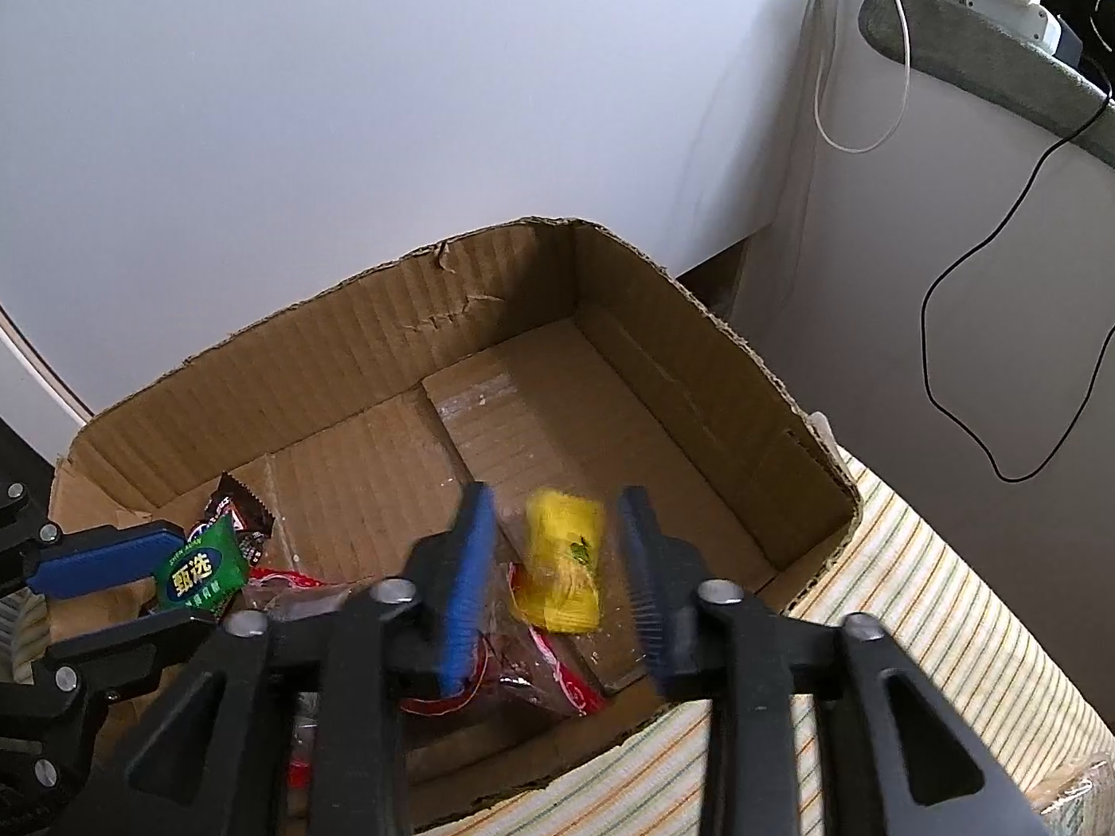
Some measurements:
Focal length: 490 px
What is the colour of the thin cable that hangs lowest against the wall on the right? The cable is black.
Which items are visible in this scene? The scene contains a cardboard box, small wrapped packets, black gripper jaws with blue pads, a striped cloth, and black and white cables.
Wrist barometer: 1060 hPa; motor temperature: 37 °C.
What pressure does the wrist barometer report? 1060 hPa.
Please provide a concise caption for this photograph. Robotic grippers reach into an open cardboard box containing several wrapped snacks.
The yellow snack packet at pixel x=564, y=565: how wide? My estimate is 2.5 cm.
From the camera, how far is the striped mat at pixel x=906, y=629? Around 13.2 cm.
